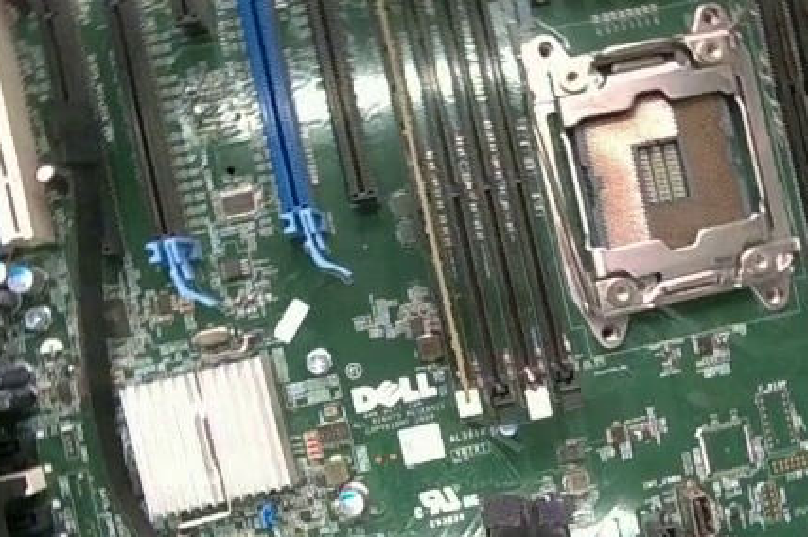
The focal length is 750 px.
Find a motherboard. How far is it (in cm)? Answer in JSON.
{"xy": [445, 178], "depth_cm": 23.7}
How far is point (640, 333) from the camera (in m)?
0.243
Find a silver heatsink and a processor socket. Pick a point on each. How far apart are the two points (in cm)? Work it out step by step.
Silver heatsink: pixel (207, 430), depth ≈ 22.5 cm
Processor socket: pixel (665, 191), depth ≈ 24.2 cm
Offset in the image plane ≈ 16.1 cm
Depth offset = 24.2 − 22.5 = 1.7 cm
Straight-line distance = √(offset in the image plane² + depth offset²) = √(16.1² + 1.7²) = 16.2 cm
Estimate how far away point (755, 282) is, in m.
0.240
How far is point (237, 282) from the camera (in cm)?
23.6
